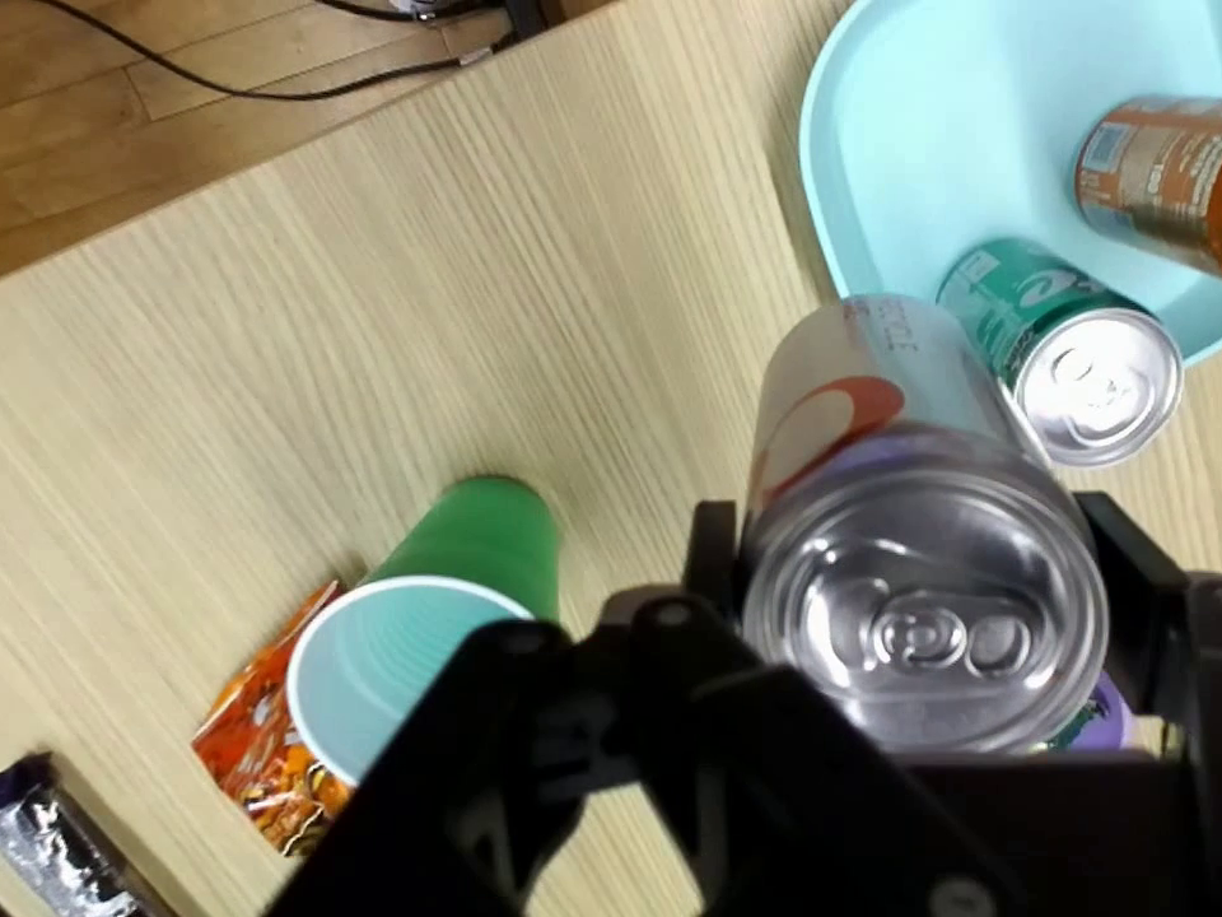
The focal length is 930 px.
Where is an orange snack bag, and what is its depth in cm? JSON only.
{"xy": [266, 772], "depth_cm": 38.5}
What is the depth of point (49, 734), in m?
0.437
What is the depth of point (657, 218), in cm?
37.1
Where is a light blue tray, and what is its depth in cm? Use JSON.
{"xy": [961, 91], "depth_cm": 36.0}
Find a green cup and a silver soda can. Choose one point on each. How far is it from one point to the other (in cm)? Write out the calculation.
Green cup: pixel (463, 577), depth ≈ 29.5 cm
Silver soda can: pixel (928, 594), depth ≈ 13.9 cm
Offset in the image plane ≈ 11.6 cm
Depth offset = 29.5 - 13.9 = 15.6 cm
Straight-line distance = √(offset in the image plane² + depth offset²) = √(11.6² + 15.6²) = 19.4 cm
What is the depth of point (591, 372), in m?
0.393
